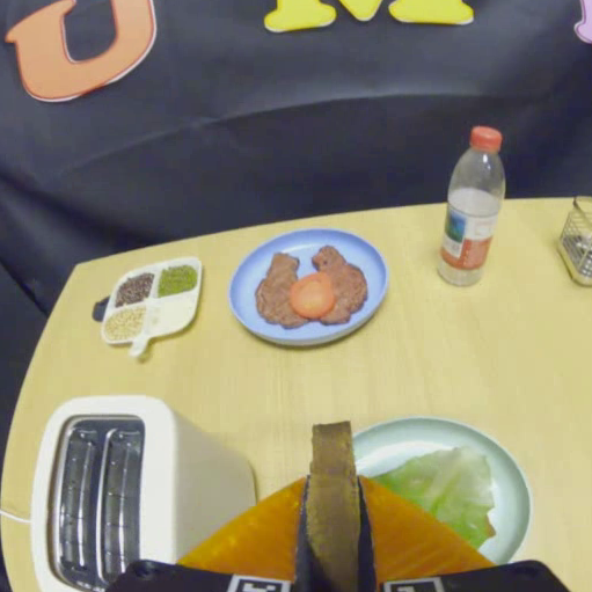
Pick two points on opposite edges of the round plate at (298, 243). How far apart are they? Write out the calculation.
Real span ≈ 20.6 cm
Edges: (229, 287), (386, 287)
Span in the image = 386 - 229 = 157 px
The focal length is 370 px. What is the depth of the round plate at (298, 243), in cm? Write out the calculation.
Distance from the camera = focal length · real span / span in the image = 370 · 20.6 / 157 = 48.5 cm
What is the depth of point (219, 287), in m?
0.518
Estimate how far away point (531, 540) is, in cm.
25.3
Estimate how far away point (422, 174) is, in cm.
67.7
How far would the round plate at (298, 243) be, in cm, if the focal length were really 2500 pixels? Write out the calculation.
Distance from the camera = focal length · real span / span in the image = 2500 · 20.6 / 157 = 328.0 cm
